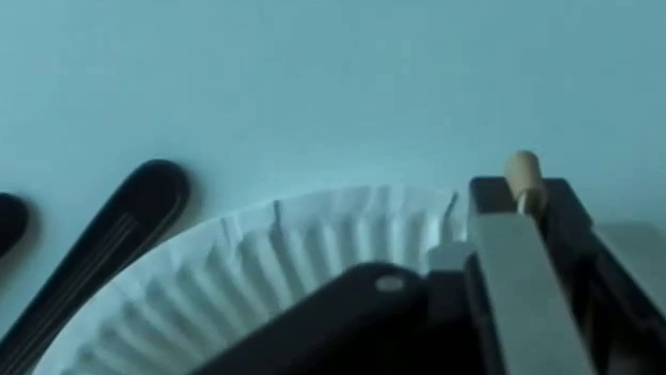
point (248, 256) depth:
21 centimeters
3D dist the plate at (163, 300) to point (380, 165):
7 centimeters
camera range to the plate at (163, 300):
22 centimeters
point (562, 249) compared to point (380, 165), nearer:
point (562, 249)
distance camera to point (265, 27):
22 centimeters
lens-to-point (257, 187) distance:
22 centimeters
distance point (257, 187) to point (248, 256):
2 centimeters
